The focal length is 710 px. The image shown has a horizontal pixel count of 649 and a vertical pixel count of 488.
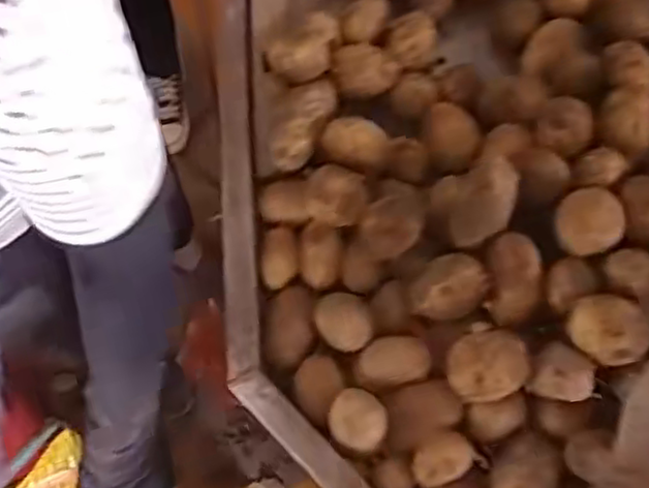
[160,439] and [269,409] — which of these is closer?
[269,409]

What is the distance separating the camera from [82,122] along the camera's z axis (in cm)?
31.3

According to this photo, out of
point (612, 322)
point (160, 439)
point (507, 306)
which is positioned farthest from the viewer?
point (160, 439)

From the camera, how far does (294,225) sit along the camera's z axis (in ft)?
2.083

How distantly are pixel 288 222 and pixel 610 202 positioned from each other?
266 millimetres

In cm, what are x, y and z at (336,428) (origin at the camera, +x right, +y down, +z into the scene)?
(0.9, 14.2, 54.3)

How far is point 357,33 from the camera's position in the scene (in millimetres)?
708

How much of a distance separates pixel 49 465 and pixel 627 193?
1.967 ft

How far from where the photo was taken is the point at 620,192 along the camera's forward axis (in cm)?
57.3

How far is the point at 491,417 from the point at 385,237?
164 millimetres

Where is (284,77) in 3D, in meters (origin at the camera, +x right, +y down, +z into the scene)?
(-0.038, -0.159, 0.675)

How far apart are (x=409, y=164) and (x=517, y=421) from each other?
0.791 ft

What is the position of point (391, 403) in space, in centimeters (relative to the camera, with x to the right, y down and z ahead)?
(5.4, 12.9, 56.9)

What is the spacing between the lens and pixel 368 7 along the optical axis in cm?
71.5

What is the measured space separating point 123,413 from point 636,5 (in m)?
0.580

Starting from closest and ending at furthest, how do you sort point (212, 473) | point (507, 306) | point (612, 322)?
point (612, 322)
point (507, 306)
point (212, 473)

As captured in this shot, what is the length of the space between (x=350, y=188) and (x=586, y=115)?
213 mm

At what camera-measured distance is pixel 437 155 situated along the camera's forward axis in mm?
659

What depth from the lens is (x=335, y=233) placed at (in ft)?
2.031

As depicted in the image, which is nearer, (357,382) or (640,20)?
(357,382)

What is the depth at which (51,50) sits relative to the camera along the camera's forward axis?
266 mm

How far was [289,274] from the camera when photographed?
62.0 cm

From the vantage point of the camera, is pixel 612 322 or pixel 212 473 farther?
pixel 212 473
